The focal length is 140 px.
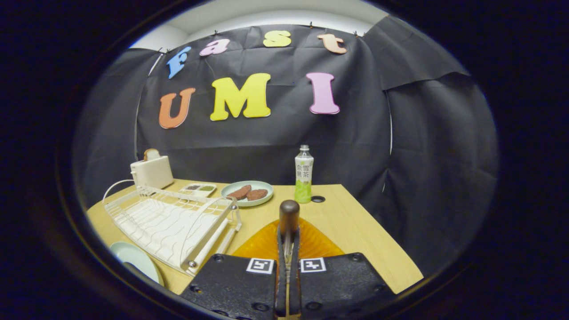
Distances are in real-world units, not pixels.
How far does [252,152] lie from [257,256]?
2.208 ft

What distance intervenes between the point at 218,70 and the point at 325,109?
2.293 feet

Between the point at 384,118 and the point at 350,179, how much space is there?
482mm

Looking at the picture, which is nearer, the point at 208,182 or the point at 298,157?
the point at 298,157

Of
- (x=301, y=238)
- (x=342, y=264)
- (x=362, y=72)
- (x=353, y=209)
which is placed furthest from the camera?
(x=362, y=72)

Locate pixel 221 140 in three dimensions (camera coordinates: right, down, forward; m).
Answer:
(-0.355, -0.143, 0.693)

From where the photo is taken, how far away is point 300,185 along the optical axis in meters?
0.466

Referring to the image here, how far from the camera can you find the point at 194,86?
0.612 metres

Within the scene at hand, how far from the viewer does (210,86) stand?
0.625m

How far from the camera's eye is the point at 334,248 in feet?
0.267

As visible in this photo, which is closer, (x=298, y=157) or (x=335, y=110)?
(x=298, y=157)

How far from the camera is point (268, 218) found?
0.380m

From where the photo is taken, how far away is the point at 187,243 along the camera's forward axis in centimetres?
19.8

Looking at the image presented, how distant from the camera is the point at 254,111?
675 millimetres

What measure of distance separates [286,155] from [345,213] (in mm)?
442

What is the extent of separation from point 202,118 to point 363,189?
1.055 m

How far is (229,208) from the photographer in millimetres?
285

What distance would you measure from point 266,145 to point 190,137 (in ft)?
1.551

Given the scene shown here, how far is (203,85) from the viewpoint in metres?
0.618

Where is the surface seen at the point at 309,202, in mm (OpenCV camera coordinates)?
(73, 155, 487)

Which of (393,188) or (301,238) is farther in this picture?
(393,188)

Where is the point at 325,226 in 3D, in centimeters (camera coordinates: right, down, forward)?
(9.2, 18.2, 32.2)

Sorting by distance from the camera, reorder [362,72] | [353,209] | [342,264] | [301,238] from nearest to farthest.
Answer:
1. [342,264]
2. [301,238]
3. [353,209]
4. [362,72]
